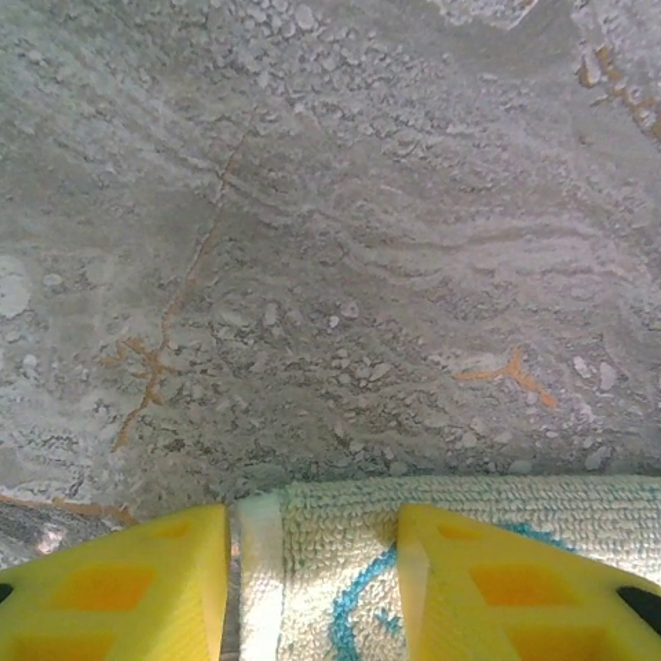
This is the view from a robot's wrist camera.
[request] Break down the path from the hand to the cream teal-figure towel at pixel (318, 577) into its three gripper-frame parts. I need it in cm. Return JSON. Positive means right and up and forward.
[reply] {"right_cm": 0.1, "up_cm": -0.8, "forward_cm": -0.2}
